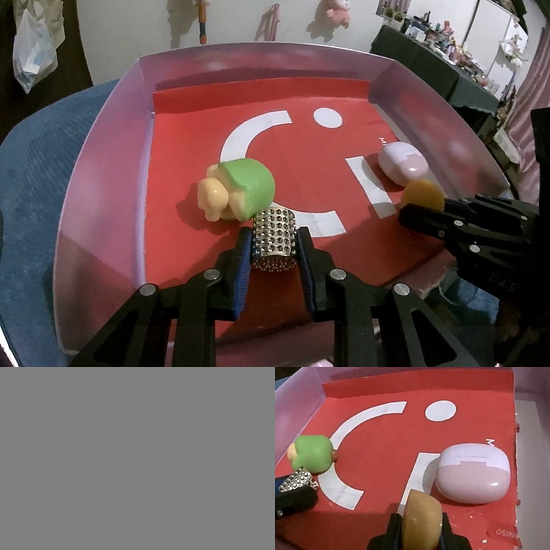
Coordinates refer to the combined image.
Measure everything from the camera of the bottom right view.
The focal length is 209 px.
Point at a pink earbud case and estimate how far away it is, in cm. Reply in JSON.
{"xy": [473, 474], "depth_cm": 12.8}
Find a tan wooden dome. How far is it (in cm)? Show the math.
Position in the image: (420, 523)
Opposite edges: (402, 522), (442, 525)
Size in the image = √((442 − 402)² + (525 − 522)²) = 40 px
Physical size ≈ 2.0 cm
Depth = focal length × physical size / size in the image = 209 × 2.0 / 40 = 10.4 cm
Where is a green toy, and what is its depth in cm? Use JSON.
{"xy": [313, 457], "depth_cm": 17.5}
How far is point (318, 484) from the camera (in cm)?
18.2
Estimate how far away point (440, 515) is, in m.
0.102
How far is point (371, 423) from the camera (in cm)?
22.4
